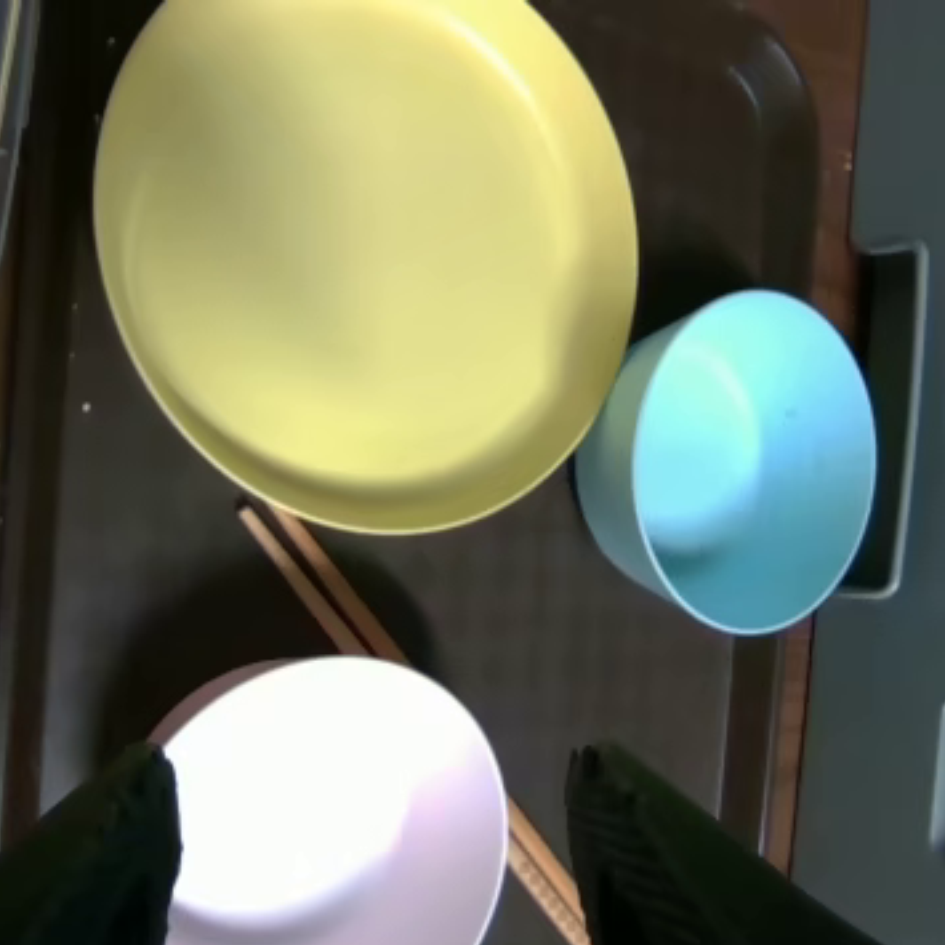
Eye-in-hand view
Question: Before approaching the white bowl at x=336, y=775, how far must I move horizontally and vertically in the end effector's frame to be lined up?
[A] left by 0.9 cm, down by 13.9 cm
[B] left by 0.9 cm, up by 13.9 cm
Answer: A

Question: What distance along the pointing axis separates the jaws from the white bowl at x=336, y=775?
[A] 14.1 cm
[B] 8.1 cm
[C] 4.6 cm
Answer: A

